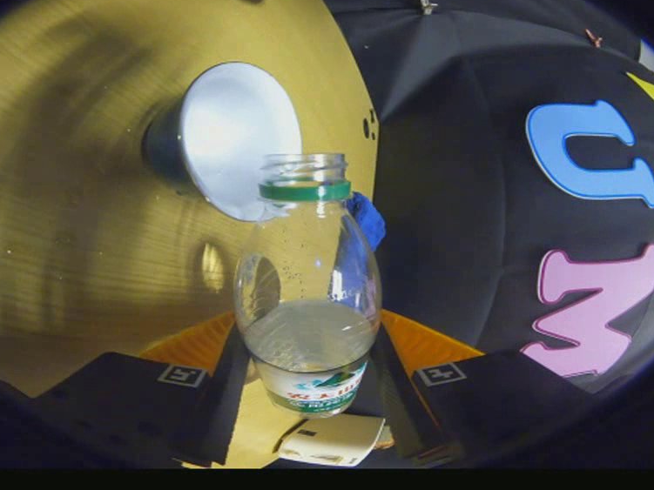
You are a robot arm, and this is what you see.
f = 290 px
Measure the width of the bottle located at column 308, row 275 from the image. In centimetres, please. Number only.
5.8
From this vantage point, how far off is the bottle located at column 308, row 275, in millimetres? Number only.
99
